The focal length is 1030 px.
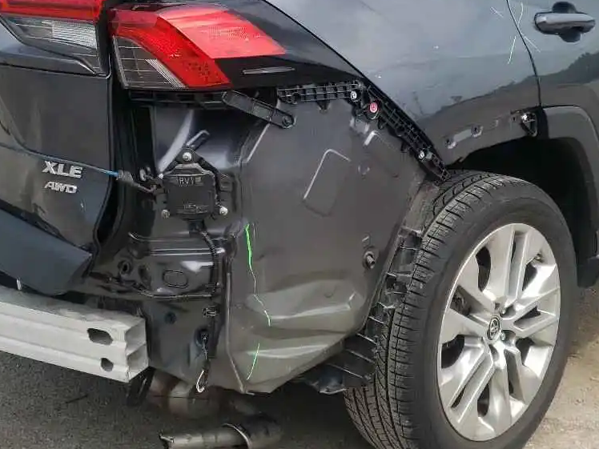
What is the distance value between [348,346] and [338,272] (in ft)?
0.88

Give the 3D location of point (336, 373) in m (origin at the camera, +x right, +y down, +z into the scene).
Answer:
(0.10, 0.38, 2.65)

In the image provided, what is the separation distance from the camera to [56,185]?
239 cm

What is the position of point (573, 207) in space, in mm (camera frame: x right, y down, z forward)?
(866, -53, 3219)

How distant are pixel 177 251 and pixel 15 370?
1648 mm

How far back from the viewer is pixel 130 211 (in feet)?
7.53

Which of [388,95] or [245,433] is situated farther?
[245,433]

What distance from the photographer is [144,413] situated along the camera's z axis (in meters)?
3.37

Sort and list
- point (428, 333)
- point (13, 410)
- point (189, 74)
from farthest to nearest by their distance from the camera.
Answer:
1. point (13, 410)
2. point (428, 333)
3. point (189, 74)

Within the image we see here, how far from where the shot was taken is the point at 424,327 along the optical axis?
2598 millimetres

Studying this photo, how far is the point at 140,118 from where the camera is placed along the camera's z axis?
2.25 m

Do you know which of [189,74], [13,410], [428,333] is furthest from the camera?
[13,410]

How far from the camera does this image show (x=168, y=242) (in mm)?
2279

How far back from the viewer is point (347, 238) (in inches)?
95.7

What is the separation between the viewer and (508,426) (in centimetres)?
297

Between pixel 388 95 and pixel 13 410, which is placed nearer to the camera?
pixel 388 95

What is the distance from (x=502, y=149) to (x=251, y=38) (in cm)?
105

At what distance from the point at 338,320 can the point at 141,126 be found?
2.18ft

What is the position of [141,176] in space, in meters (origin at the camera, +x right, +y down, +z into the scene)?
(-0.34, -0.11, 2.26)

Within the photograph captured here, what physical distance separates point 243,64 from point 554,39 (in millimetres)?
1119

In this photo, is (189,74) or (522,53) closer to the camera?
(189,74)

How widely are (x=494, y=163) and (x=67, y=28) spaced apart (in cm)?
134

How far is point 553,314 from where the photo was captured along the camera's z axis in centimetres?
305
